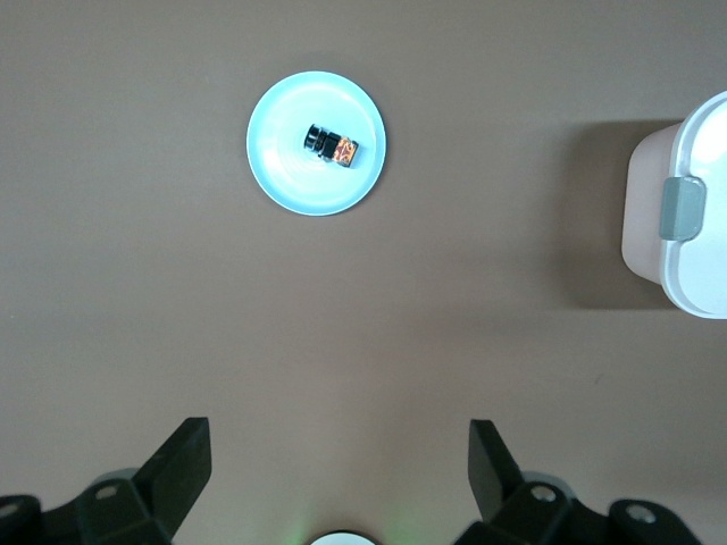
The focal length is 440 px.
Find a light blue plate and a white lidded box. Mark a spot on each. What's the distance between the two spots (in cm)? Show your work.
Light blue plate: at (284, 170), depth ~ 60.1 cm
White lidded box: at (682, 217), depth ~ 44.9 cm
Gap in the image plane ~ 44.5 cm
Depth gap = 60.1 - 44.9 = 15.2 cm
Distance = sqrt(gap in the image plane**2 + depth gap**2) = sqrt(44.5**2 + 15.2**2) = 47.0 cm
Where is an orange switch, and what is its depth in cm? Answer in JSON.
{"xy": [332, 143], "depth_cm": 57.0}
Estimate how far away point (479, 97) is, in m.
0.58
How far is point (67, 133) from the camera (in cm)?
60.7
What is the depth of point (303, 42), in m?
0.58
